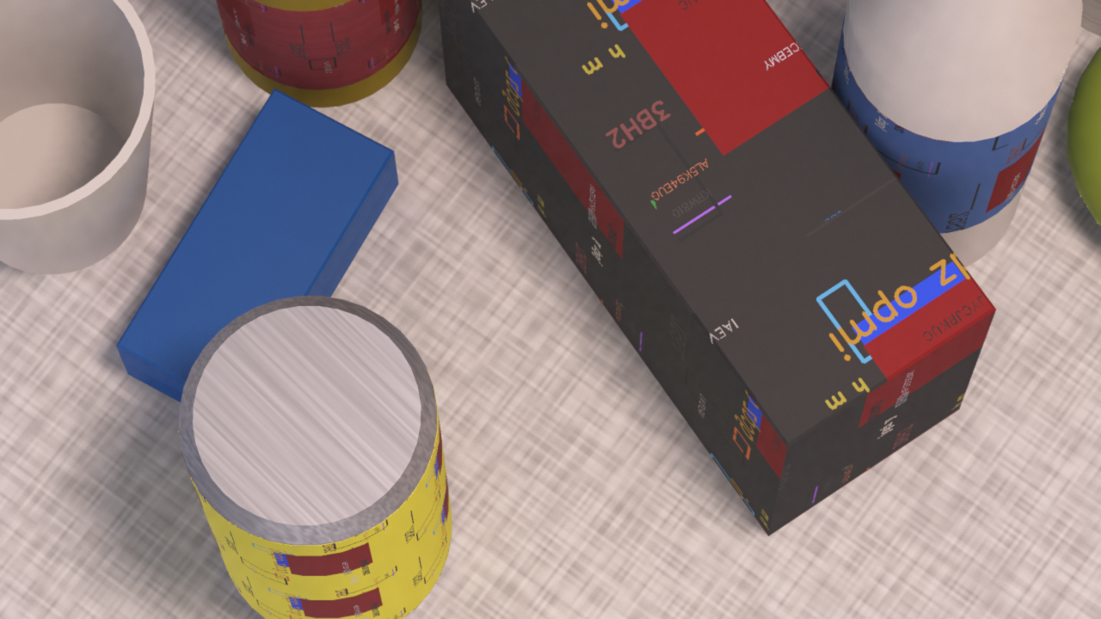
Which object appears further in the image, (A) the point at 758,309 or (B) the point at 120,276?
(B) the point at 120,276

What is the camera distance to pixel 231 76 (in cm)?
108.1

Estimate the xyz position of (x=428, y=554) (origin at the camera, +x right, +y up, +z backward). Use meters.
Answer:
(-0.033, -0.067, -0.993)

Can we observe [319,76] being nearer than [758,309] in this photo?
No

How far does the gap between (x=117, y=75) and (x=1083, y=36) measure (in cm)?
28.6

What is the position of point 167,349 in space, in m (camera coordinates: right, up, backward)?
(-0.108, -0.011, -1.025)

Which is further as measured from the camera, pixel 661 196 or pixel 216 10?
pixel 216 10

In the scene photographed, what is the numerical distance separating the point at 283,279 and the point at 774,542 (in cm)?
15.8

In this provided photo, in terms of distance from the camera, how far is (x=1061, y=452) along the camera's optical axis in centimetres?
104.5

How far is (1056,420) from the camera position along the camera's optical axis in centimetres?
104.8

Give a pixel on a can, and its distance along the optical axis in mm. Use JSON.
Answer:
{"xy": [319, 461], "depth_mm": 919}

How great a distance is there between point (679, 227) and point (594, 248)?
2.44 inches

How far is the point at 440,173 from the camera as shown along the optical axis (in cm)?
107.2

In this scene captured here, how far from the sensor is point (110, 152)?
1070 mm

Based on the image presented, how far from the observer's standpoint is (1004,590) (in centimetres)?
103.3

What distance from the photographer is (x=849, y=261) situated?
959 mm

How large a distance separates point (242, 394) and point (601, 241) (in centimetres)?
13.0

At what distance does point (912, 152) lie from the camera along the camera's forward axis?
96.5 centimetres
